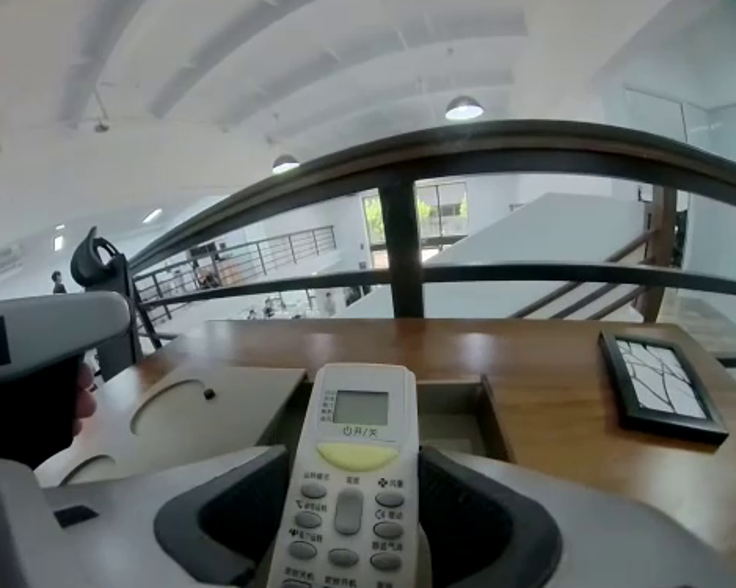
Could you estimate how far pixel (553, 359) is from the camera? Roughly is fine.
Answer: Approx. 0.22 m
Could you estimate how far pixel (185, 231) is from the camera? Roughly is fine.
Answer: Approx. 0.58 m
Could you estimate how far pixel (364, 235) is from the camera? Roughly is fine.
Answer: Approx. 7.62 m
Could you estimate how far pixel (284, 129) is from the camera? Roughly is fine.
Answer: Approx. 4.69 m
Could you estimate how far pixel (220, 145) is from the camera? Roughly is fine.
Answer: Approx. 4.04 m
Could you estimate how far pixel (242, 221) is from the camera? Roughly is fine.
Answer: Approx. 0.51 m
